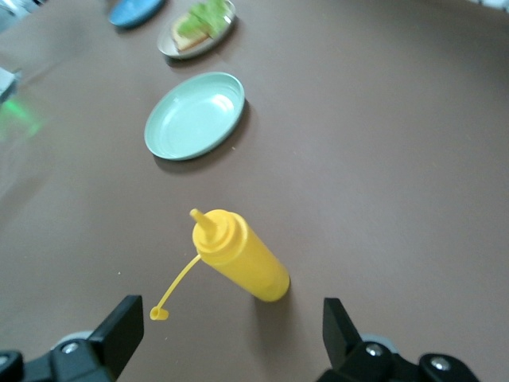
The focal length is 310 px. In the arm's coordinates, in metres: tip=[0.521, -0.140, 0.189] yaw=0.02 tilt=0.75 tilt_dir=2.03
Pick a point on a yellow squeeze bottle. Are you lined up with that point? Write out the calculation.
Yellow squeeze bottle: pixel (227, 244)
Going straight down, the gripper lands at: (313, 338)
Error right in the image ≈ -0.028 m
Error up in the image ≈ 0.054 m
Image right, in the arm's axes = (cos(yaw), sin(yaw)) = (cos(0.02), sin(0.02)) = (1.000, 0.020)
Image up, in the arm's axes = (-sin(yaw), cos(yaw)) = (-0.020, 1.000)
Move = error right * image right + error up * image up = -0.028 * (1.000, 0.020) + 0.054 * (-0.020, 1.000) = (-0.029, 0.053) m
New position = tip + move = (0.521, -0.140) + (-0.029, 0.053) = (0.492, -0.087) m
Distance to move = sqrt((-0.029)^2 + 0.053^2) = 0.060 m
Lined up (within 0.02 m)? 0.060 >= 0.02, so no
